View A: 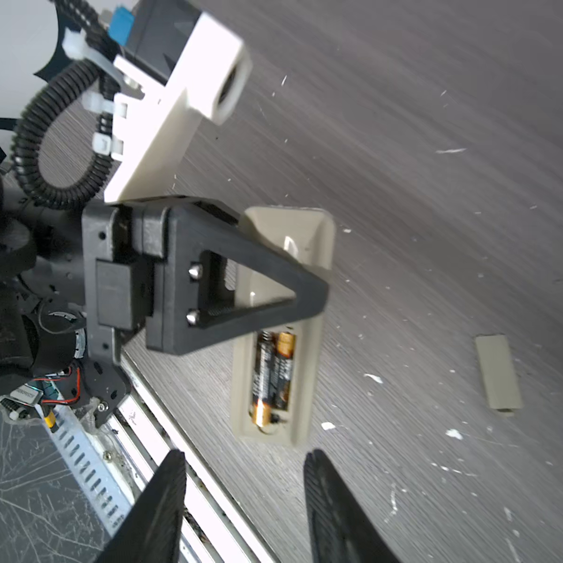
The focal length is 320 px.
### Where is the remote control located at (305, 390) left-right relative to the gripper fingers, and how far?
right: 3.5 centimetres

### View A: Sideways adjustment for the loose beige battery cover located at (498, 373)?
right: 21.4 centimetres

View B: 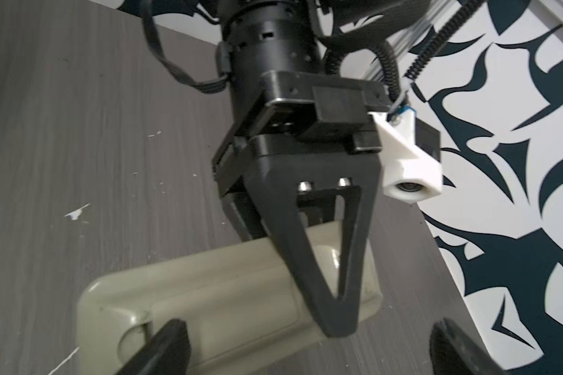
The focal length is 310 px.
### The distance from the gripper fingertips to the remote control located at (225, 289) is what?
4.3 centimetres

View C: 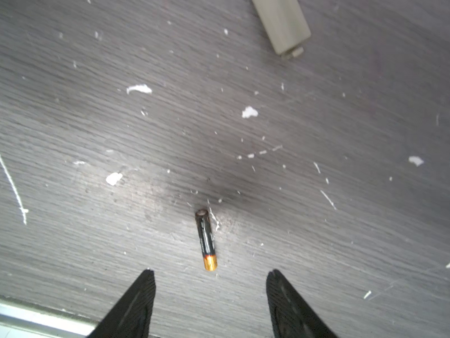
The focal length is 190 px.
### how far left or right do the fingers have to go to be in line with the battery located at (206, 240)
left: 0.3 centimetres

